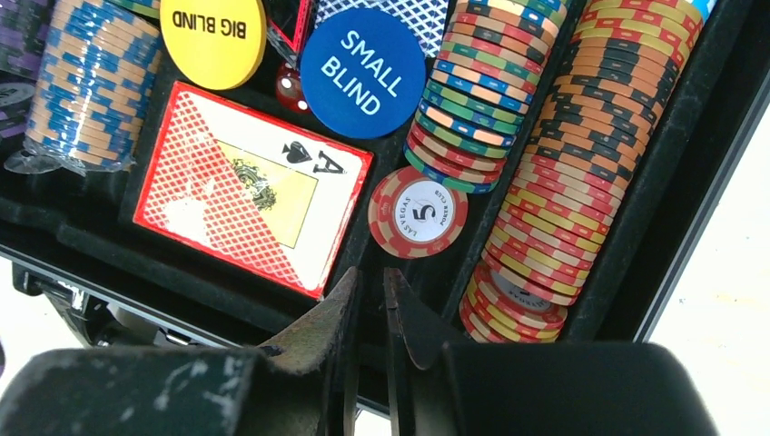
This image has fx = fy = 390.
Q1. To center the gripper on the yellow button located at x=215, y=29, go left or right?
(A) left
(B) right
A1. (A)

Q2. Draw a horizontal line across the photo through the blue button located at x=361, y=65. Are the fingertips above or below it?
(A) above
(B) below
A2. (B)

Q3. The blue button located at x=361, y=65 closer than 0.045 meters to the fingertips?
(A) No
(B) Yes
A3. (A)

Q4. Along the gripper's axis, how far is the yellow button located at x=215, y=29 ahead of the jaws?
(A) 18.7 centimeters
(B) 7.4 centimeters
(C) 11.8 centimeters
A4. (B)

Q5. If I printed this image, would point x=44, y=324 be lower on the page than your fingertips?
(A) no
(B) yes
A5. (B)

